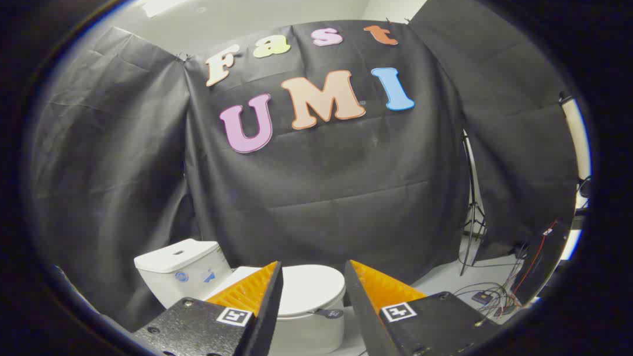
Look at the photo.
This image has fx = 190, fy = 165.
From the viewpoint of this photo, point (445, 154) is 75 cm away.
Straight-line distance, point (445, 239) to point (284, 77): 129 cm.
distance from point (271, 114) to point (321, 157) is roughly 35 cm
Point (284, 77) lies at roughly 86 cm from the camera.
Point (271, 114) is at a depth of 84 cm.
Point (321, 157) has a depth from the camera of 79 cm.
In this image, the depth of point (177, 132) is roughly 81 cm.
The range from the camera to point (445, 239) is 76 cm.
